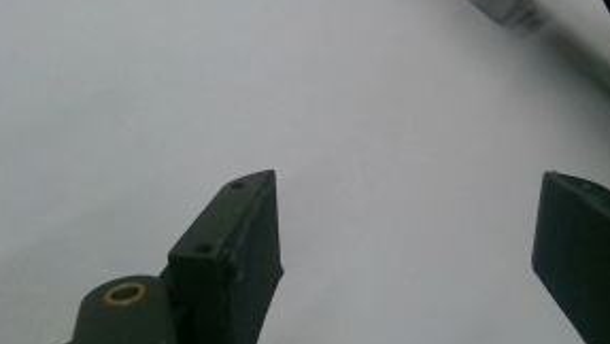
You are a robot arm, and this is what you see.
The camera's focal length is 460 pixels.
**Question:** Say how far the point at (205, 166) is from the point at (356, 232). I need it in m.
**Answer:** The distance is about 0.069 m.

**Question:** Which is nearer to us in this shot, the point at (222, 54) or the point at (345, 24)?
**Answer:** The point at (222, 54) is closer.

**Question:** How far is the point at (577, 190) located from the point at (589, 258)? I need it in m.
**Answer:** About 0.014 m apart.

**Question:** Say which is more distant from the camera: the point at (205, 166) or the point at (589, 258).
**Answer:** The point at (205, 166) is further.

